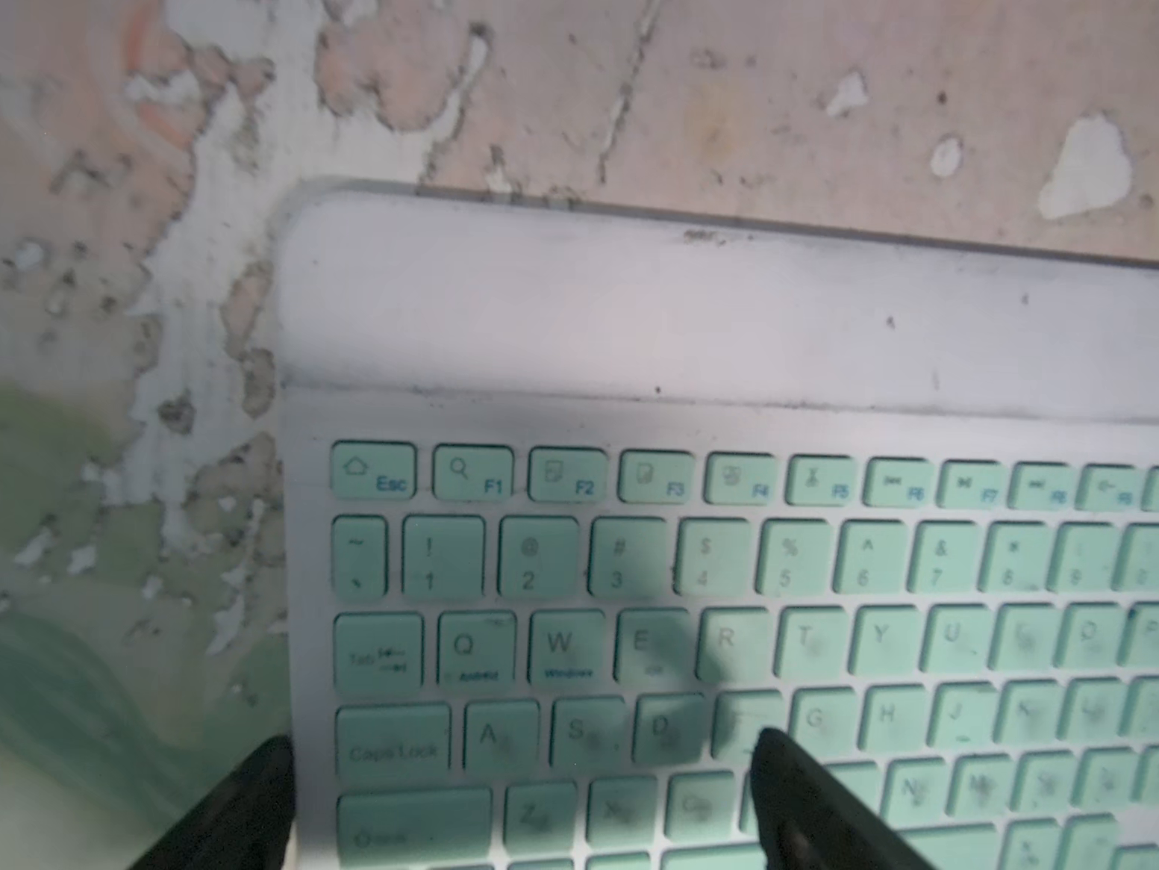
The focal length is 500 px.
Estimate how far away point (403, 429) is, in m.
0.081
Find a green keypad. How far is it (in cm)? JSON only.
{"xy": [796, 544], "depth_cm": 9.2}
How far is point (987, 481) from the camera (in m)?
0.095
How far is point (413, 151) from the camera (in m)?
0.078
